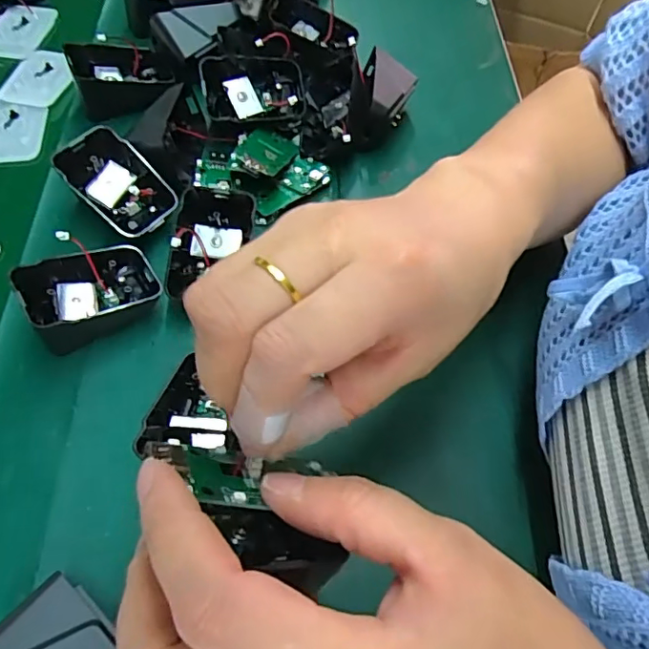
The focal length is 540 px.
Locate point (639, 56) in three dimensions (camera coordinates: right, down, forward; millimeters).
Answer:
(148, -126, 254)

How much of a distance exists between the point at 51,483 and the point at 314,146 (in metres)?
0.264

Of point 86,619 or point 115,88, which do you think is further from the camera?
point 115,88

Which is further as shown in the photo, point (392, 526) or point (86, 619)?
point (86, 619)

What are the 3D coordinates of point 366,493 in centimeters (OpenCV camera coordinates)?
(1.1, 4.7, 14.8)

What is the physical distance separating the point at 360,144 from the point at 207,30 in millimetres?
140

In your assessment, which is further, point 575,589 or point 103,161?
point 103,161

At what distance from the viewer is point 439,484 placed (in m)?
0.284

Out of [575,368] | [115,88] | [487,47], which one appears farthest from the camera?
[487,47]

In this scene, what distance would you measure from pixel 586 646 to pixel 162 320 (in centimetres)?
25.1

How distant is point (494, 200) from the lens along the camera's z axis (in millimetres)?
202

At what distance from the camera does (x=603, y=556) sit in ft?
0.651

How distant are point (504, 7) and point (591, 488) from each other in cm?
113.0

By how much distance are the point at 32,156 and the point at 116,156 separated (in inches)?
3.39

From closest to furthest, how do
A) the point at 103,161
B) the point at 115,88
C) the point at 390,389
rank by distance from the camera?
the point at 390,389 → the point at 103,161 → the point at 115,88

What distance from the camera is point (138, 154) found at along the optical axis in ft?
1.090

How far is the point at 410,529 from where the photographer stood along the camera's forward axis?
142mm

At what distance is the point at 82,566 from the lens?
24.4cm

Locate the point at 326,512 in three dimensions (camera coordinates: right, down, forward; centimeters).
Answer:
(0.1, 5.1, 14.7)

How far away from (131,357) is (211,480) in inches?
6.39

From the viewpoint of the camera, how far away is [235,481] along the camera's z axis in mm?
163

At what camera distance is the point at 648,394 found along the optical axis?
193mm

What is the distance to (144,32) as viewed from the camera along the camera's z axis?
1.426 ft
